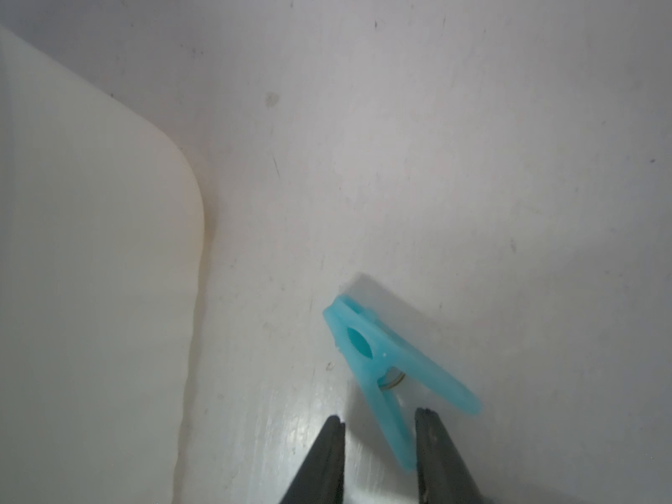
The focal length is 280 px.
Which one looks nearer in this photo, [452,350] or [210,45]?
[452,350]

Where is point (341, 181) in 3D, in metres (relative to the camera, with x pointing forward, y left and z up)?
(0.102, -0.002, 0.023)

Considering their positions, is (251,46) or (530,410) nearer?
(530,410)

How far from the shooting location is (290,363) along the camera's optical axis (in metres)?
0.10

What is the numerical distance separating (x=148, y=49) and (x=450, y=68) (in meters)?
0.12

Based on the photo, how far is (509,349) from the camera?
0.09 meters

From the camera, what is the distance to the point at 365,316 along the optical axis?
92 mm

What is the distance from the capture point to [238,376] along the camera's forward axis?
107 millimetres

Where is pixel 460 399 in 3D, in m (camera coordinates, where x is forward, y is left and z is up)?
(0.087, -0.040, -0.044)

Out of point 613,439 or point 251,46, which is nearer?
point 613,439

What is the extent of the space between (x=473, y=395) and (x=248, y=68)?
0.14 m

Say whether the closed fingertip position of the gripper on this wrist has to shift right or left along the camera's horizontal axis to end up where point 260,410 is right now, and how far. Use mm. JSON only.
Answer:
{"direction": "left", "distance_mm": 37}

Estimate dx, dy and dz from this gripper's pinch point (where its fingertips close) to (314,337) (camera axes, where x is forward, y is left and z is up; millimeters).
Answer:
(8, 17, 24)

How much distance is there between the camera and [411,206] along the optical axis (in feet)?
0.32

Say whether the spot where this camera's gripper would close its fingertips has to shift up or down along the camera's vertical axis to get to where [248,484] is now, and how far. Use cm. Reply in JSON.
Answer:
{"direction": "down", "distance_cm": 2.8}

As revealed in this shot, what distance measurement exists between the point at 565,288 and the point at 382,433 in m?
0.07

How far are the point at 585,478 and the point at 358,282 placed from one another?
88 millimetres

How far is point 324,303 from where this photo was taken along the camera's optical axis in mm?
101

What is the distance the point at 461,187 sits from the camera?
0.09m

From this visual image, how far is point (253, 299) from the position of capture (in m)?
0.11

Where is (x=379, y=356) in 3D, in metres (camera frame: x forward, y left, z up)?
(0.089, -0.014, -0.031)

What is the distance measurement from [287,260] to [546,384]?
9.3 cm

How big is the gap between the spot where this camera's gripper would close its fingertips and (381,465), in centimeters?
1.6

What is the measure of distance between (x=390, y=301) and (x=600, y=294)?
0.06 m

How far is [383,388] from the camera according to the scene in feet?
0.30
